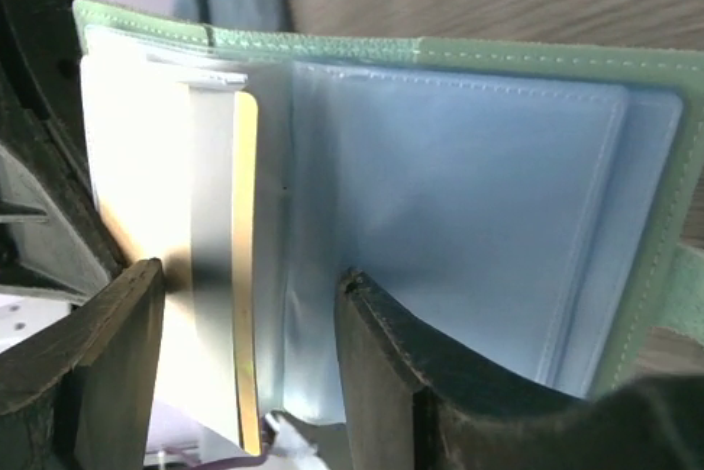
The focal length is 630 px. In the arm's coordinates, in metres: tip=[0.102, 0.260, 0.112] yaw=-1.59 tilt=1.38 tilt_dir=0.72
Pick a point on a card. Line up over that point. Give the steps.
Card: at (241, 213)
Spot straight below the gripper: (609, 262)
Gap right in the picture ≈ 0.019 m (measured in the arm's xy plane; from this camera angle, the point appears left of the landing spot)
Gap up in the picture ≈ 0.018 m
Picture right, in the arm's axes = (cos(yaw), sin(yaw)) = (cos(-1.59), sin(-1.59)) = (-0.019, -1.000)
Picture up, in the arm's axes = (-sin(yaw), cos(yaw)) = (1.000, -0.019)
Move = gap right × picture right + gap up × picture up = 0.019 × (-0.019, -1.000) + 0.018 × (1.000, -0.019) = (0.018, -0.019) m
Target = tip + move = (0.102, 0.260) + (0.018, -0.019) = (0.120, 0.241) m
Length of the move = √(0.018² + (-0.019)²) = 0.026 m
Lined up to begin with (within 0.02 m)? 0.026 ≥ 0.02, so no
